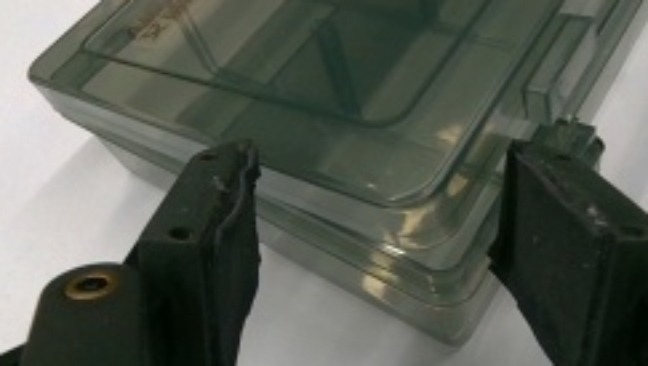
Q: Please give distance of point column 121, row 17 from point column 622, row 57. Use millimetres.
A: That's roughly 149 mm.
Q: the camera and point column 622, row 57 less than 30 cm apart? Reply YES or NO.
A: YES.
